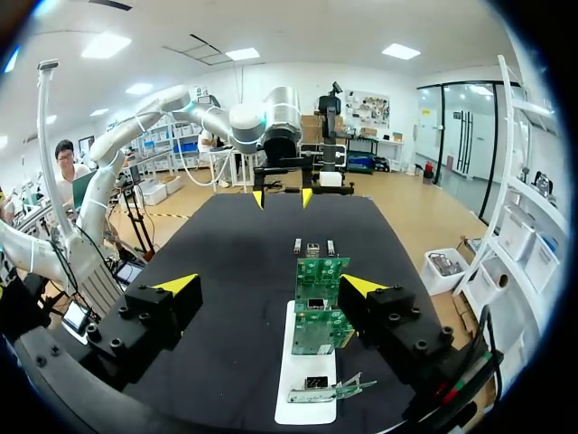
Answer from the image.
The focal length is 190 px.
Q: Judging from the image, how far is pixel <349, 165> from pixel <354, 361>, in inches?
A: Roughly 149 inches in a straight line.
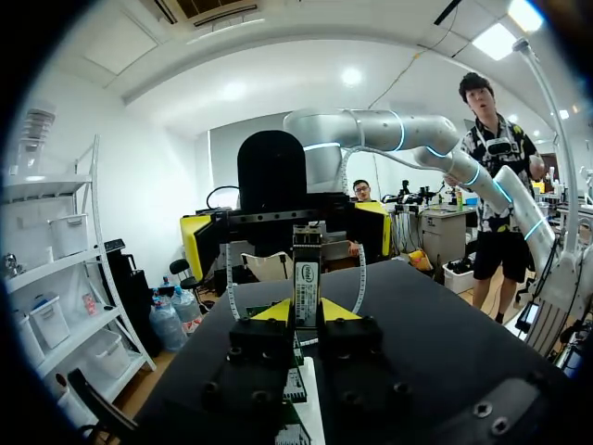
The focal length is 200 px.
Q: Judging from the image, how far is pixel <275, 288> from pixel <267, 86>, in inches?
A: Roughly 96 inches in a straight line.
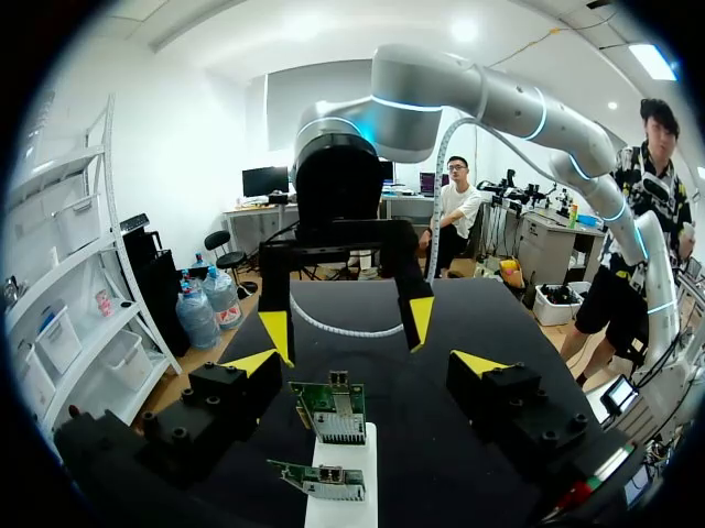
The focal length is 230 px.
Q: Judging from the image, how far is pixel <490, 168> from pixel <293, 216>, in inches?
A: Roughly 105 inches in a straight line.
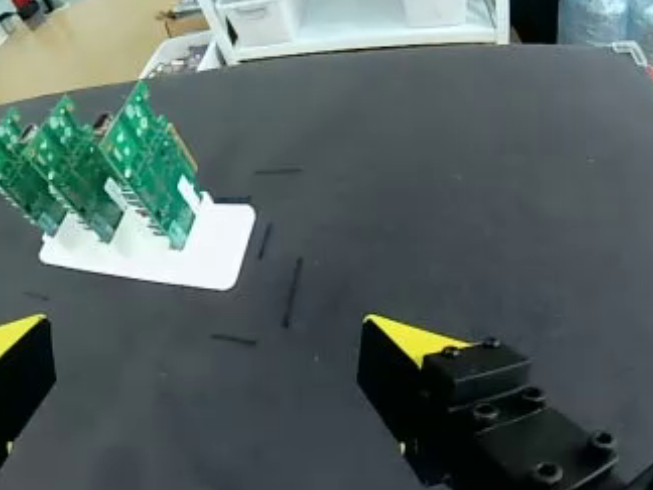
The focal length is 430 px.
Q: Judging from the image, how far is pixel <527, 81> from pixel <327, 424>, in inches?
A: Roughly 14 inches in a straight line.
